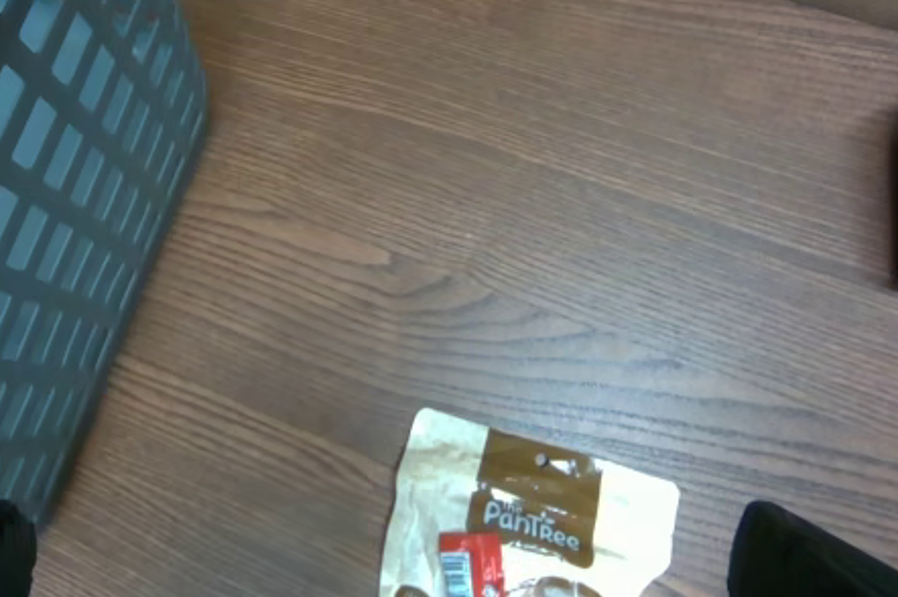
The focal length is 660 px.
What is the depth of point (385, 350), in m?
0.408
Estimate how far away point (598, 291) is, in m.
0.405
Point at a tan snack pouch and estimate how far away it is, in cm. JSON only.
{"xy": [578, 514], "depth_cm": 36.8}
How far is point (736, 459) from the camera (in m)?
0.382
